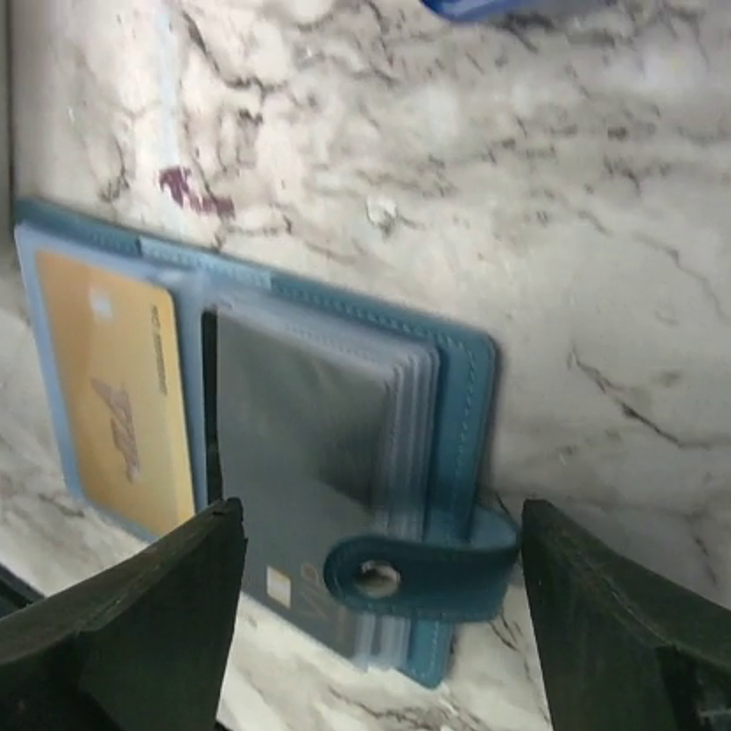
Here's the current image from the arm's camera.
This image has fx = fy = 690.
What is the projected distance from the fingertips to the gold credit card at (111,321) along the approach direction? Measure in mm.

~60 millimeters.

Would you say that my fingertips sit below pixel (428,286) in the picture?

Yes.

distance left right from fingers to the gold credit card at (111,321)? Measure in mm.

74 millimeters left.

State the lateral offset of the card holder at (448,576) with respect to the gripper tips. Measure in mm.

14 millimeters right.

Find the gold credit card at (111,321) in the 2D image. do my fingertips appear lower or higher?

Lower.

